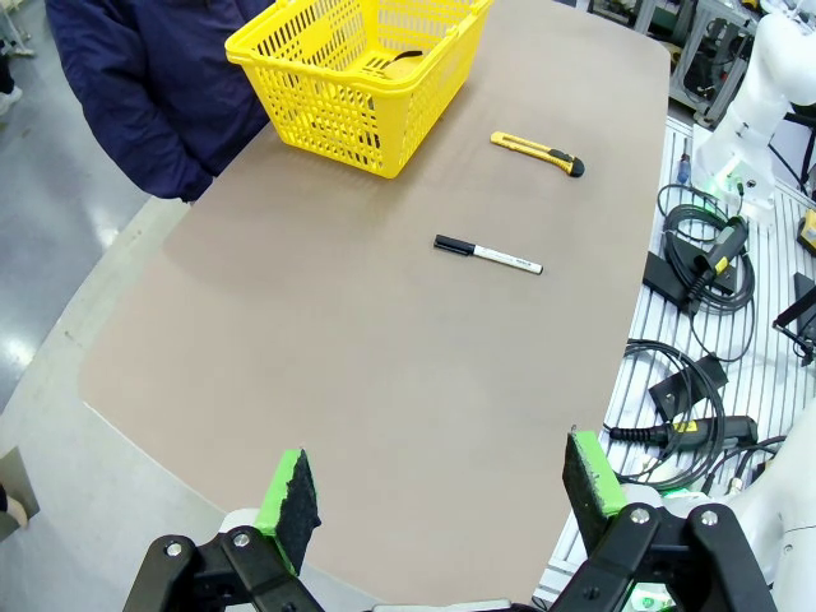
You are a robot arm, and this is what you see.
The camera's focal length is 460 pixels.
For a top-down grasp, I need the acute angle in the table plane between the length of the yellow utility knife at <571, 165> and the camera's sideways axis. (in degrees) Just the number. 28
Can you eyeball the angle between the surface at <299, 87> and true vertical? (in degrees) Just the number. 7
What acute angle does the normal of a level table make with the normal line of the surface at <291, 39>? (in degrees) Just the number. 79
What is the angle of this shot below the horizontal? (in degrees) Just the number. 64
